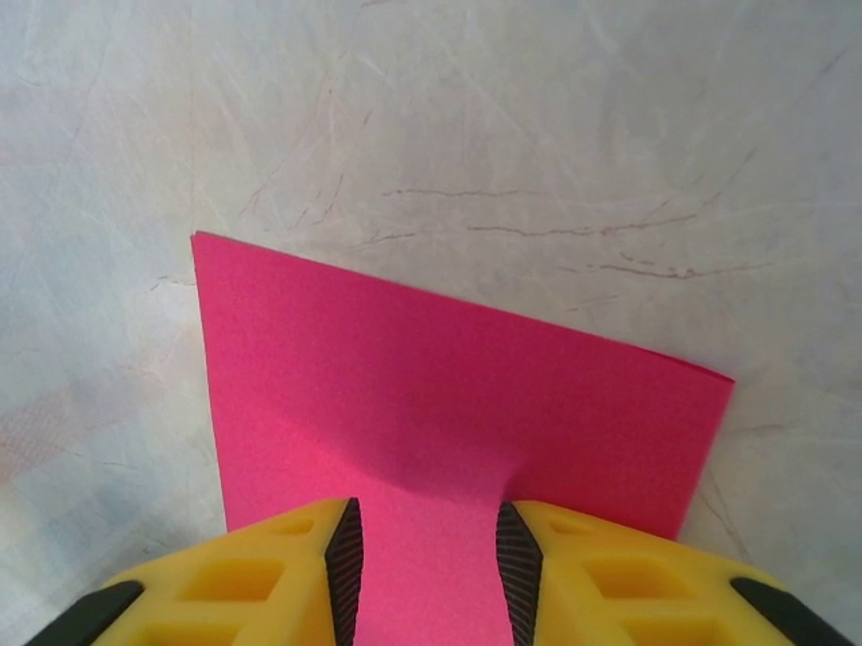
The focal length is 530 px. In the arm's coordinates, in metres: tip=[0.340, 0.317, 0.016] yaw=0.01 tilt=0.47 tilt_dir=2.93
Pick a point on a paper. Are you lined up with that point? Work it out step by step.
Paper: at (433, 407)
Where the gripper would land: (445, 507)
Error right in the image ≈ -0.002 m
Error up in the image ≈ 0.021 m
Image right, in the arm's axes = (cos(yaw), sin(yaw)) = (cos(0.01), sin(0.01)) = (1.000, 0.010)
Image up, in the arm's axes = (-sin(yaw), cos(yaw)) = (-0.010, 1.000)
Move = error right × image right + error up × image up = -0.002 × (1.000, 0.010) + 0.021 × (-0.010, 1.000) = (-0.002, 0.021) m
Goal = tip + move = (0.340, 0.317) + (-0.002, 0.021) = (0.338, 0.338) m
Length of the move = √((-0.002)² + 0.021²) = 0.021 m
Lined up (within 0.02 m)? 0.021 ≥ 0.02, so no
